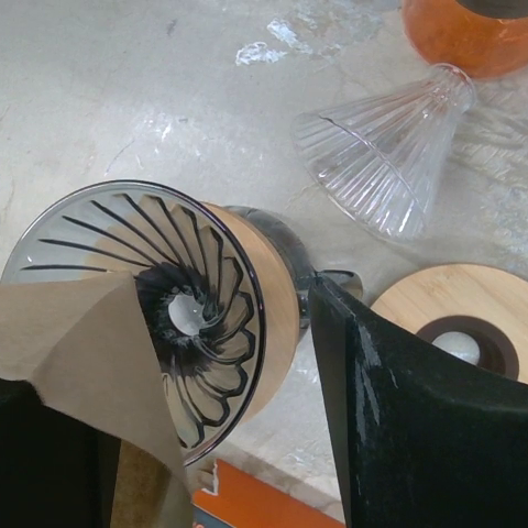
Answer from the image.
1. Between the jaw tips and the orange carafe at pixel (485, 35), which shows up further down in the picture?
the jaw tips
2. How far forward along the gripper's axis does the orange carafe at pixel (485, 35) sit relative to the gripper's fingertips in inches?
6.1
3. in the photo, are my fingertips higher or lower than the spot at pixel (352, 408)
higher
